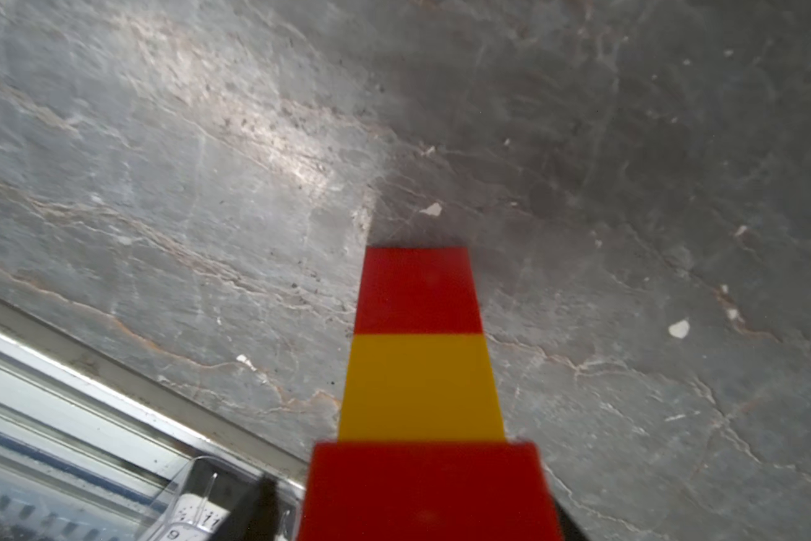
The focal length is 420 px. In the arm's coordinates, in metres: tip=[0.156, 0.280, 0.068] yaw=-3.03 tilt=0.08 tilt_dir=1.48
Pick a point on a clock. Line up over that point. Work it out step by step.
Clock: pixel (182, 528)
Going straight down, the gripper lands at: (410, 325)
Gap right in the image ≈ -0.098 m
Gap up in the image ≈ -0.093 m
Image right, in the arm's axes = (cos(yaw), sin(yaw)) = (cos(-3.03), sin(-3.03)) = (-0.994, -0.111)
Image up, in the arm's axes = (-sin(yaw), cos(yaw)) = (0.111, -0.994)
Move = gap right × image right + gap up × image up = -0.098 × (-0.994, -0.111) + (-0.093) × (0.111, -0.994) = (0.087, 0.103) m
Goal = tip + move = (0.156, 0.280) + (0.087, 0.103) = (0.243, 0.383) m
Length of the move = √(0.087² + 0.103²) = 0.135 m
Lined up before the move (within 0.02 m)? 0.135 ≥ 0.02, so no
